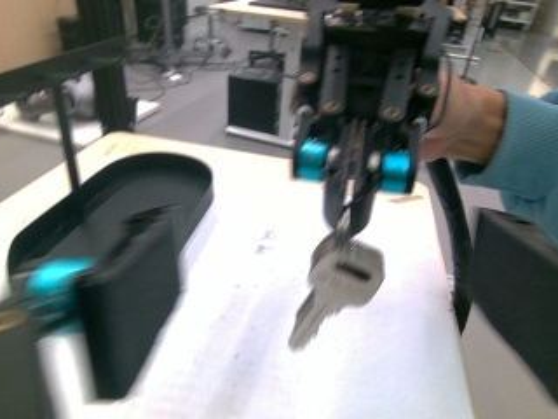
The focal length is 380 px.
- farther from viewpoint the point at (96, 131) vs the point at (114, 93): point at (96, 131)
- the point at (410, 370) range from camera (inches): 13.1
- the point at (96, 131) ↔ the point at (100, 358) distance (inches): 88.4
